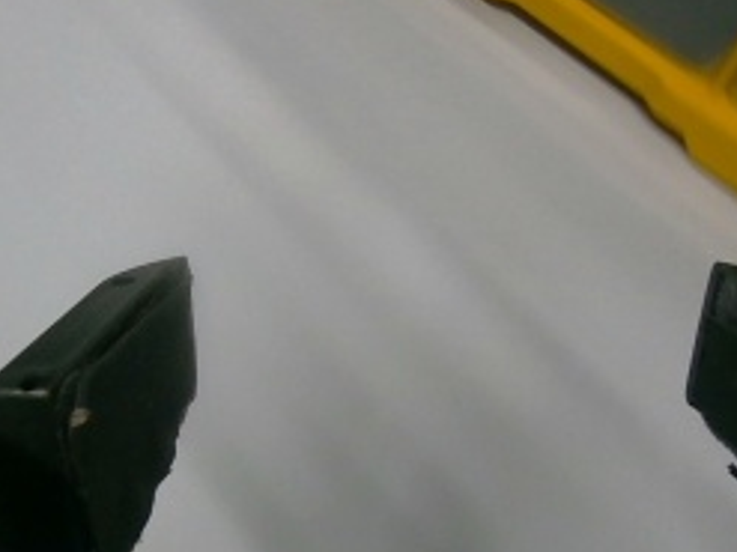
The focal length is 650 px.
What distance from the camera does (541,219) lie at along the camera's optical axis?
260mm

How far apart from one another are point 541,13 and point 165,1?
0.178 metres

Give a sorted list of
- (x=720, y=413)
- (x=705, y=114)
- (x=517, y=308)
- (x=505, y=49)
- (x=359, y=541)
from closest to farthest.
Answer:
(x=720, y=413)
(x=359, y=541)
(x=517, y=308)
(x=705, y=114)
(x=505, y=49)

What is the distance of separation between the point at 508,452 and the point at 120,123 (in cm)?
19.8

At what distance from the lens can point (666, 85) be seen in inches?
10.70

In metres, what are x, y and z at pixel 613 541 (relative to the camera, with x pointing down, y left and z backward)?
(0.082, -0.076, -0.200)

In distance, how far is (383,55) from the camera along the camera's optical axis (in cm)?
29.9

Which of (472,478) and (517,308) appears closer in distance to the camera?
(472,478)

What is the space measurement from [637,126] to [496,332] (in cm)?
12.9

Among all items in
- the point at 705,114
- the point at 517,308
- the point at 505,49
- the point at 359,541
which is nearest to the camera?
the point at 359,541

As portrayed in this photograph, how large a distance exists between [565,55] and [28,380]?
0.299 m

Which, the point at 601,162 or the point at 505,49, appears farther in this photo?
the point at 505,49

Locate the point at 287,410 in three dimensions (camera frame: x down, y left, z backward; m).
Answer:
(0.044, 0.026, -0.213)

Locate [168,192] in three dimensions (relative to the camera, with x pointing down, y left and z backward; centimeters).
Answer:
(-3.2, 7.7, -25.2)

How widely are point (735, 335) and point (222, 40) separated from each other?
26.7 cm

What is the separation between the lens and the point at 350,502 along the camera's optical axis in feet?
0.658

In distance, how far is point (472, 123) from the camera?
0.282 metres

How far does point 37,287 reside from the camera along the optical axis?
22.7 centimetres

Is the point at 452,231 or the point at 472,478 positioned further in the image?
the point at 452,231

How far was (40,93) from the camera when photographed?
0.272 m

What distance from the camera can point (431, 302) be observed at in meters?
0.237

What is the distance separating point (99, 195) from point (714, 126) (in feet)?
0.809

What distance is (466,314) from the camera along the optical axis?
0.773ft
